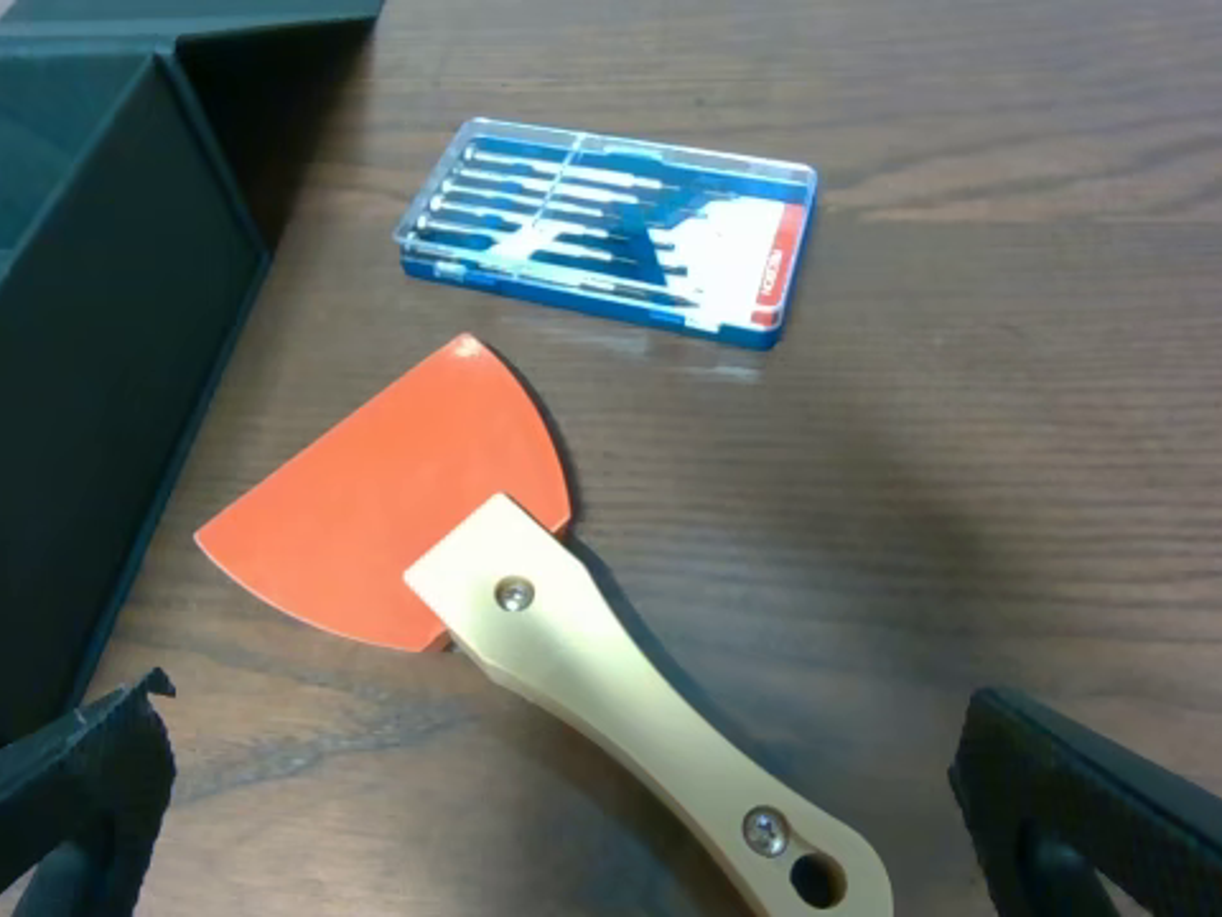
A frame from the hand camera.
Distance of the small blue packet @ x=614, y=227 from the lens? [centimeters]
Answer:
27.5 centimeters
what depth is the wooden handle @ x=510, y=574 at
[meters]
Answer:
0.204 meters
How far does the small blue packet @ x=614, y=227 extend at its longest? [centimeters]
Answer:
13.0 centimeters
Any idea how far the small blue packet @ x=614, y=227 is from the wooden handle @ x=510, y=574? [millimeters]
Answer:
130 millimeters
